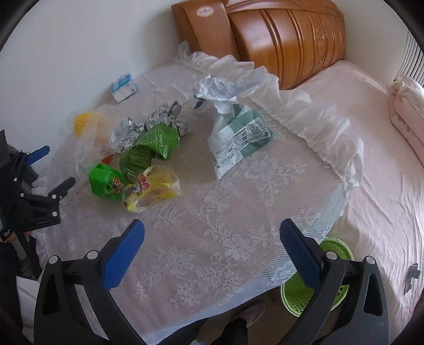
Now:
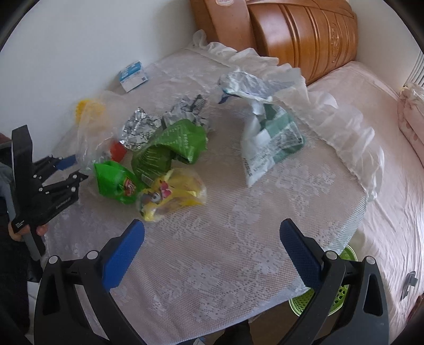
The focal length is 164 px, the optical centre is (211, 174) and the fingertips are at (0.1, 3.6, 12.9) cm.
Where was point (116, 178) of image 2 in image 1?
[106, 178]
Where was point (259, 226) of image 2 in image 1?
[228, 214]
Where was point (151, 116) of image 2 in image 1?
[137, 123]
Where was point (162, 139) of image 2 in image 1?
[142, 141]
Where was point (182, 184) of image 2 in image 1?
[161, 179]
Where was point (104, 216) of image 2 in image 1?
[96, 213]
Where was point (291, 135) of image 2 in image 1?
[256, 129]
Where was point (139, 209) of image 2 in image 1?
[123, 200]
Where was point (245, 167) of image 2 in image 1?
[213, 160]
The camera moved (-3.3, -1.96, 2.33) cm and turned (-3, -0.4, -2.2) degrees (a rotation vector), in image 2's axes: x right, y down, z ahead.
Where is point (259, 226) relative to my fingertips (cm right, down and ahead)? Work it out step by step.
Match in image 1: (228, 214)
Lens distortion: too large to triangulate
Estimated depth ≈ 17.1 cm
Right of the camera ≈ 5.3 cm
Down from the camera ≈ 5.7 cm
From the fingertips = (right, down, depth) - fingertips = (5.3, 5.7, 17.1) - (0.1, 3.6, 12.9) = (5.2, 2.1, 4.2) cm
Between the fingers? no
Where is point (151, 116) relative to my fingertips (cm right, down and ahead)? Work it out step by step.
Match in image 1: (137, 123)
Lens distortion: too large to triangulate
Estimated depth ≈ 26.2 cm
Right of the camera ≈ -10.6 cm
Down from the camera ≈ -10.3 cm
From the fingertips = (right, down, depth) - fingertips = (-10.6, -10.3, 26.2) - (0.1, 3.6, 12.9) = (-10.7, -13.9, 13.3) cm
Between the fingers? no
